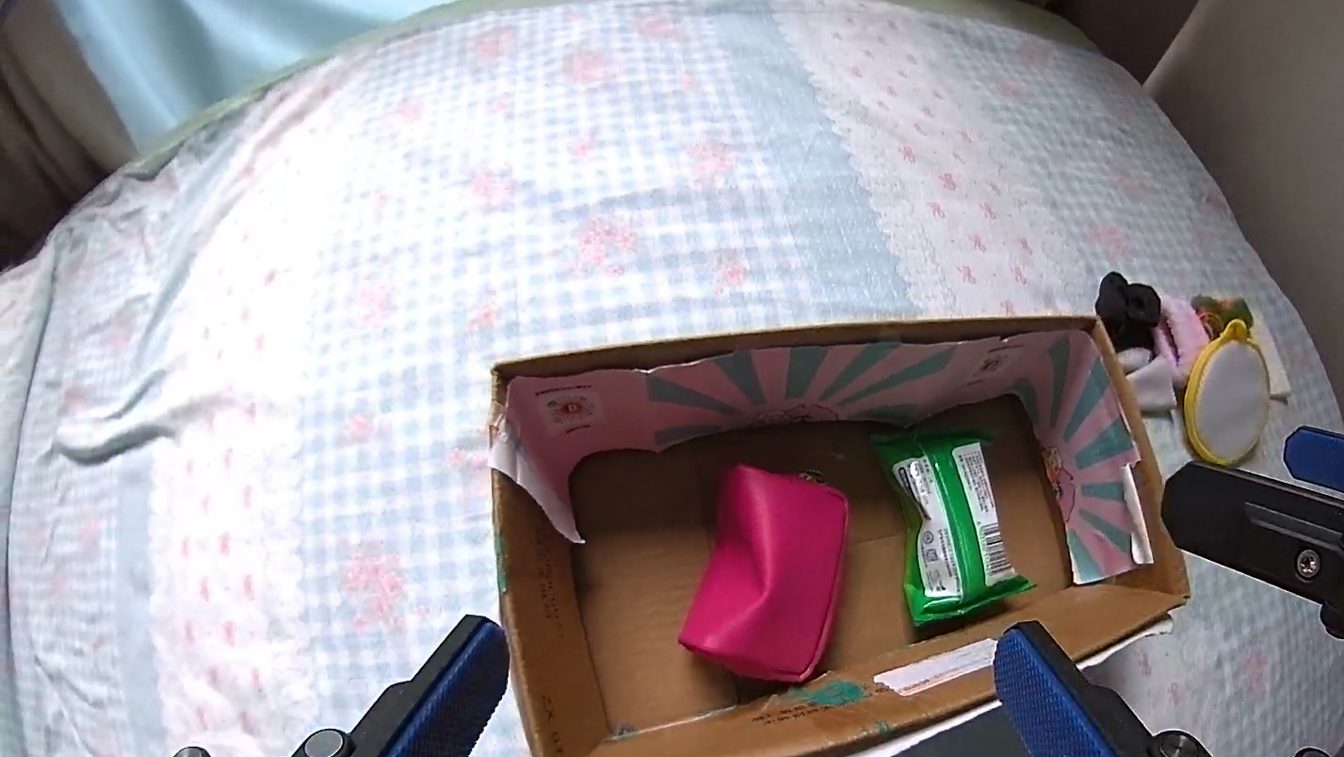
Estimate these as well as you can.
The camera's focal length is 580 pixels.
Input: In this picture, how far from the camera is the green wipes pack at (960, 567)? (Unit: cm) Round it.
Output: Roughly 29cm.
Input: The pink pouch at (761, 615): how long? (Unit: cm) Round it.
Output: Roughly 10cm.
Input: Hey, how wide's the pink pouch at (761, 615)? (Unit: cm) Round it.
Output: Roughly 7cm.
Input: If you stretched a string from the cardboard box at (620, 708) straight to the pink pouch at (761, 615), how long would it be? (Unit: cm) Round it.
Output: Roughly 10cm.
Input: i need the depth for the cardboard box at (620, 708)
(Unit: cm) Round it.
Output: Roughly 28cm.
